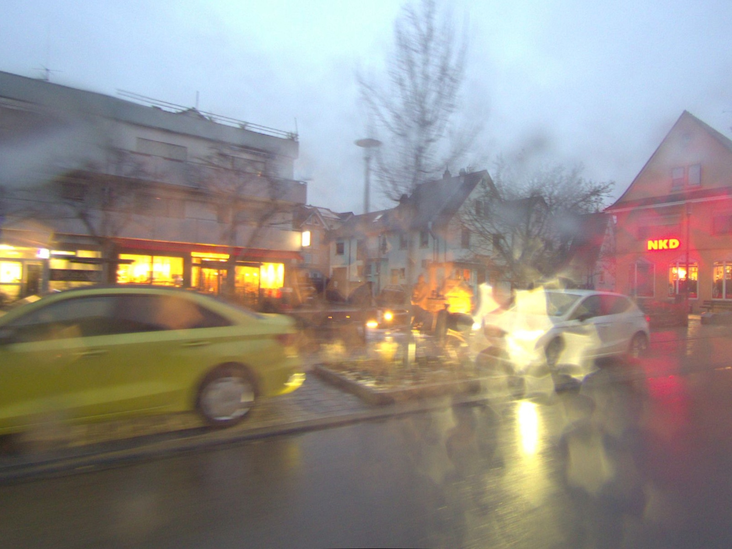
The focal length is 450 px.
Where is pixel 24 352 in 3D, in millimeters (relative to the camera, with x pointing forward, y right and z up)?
(3980, -2941, -649)

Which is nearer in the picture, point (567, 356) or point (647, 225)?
point (567, 356)

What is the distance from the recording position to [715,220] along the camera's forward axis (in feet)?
104

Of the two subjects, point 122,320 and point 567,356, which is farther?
point 567,356

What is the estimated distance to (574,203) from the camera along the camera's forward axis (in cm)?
1655

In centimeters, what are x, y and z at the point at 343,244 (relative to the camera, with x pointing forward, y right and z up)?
(4818, -241, 301)

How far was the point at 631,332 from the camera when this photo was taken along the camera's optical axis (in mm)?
9081

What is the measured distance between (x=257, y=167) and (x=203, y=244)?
16.3 meters

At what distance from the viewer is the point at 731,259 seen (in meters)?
27.3

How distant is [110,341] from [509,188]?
1648 centimetres

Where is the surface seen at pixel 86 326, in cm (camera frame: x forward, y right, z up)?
(423, -257, -46)

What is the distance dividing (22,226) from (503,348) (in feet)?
70.6

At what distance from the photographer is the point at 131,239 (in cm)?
2230

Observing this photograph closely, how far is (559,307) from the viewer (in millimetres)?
8094

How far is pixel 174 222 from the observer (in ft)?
76.3

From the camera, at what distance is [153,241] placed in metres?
22.9

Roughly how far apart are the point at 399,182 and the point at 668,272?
31.7 meters

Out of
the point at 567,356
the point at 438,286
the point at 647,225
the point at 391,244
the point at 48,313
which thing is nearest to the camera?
the point at 48,313

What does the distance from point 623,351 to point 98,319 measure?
9.00 meters

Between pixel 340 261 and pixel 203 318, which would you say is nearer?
pixel 203 318

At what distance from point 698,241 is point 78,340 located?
34.9 m

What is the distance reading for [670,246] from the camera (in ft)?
99.4

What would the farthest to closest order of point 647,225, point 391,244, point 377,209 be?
1. point 391,244
2. point 647,225
3. point 377,209
